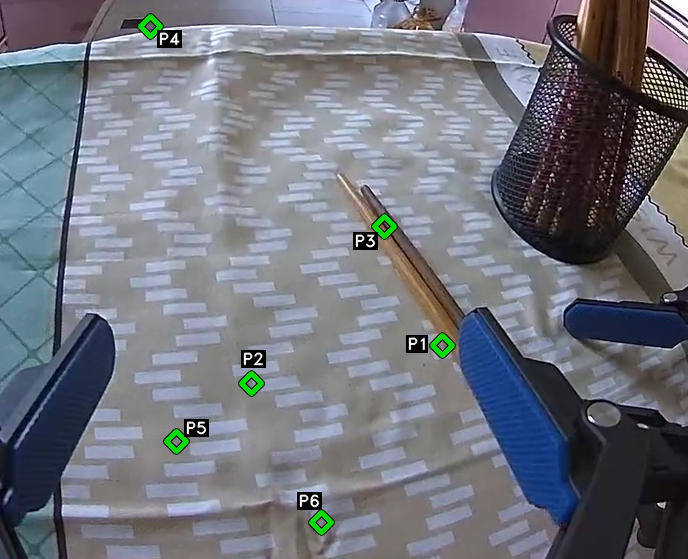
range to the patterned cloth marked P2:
0.166 meters
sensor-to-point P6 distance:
0.141 meters
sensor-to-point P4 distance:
1.699 meters
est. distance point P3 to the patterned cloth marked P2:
0.097 meters
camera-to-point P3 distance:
0.222 meters
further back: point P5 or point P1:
point P1
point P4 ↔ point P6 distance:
2.071 meters
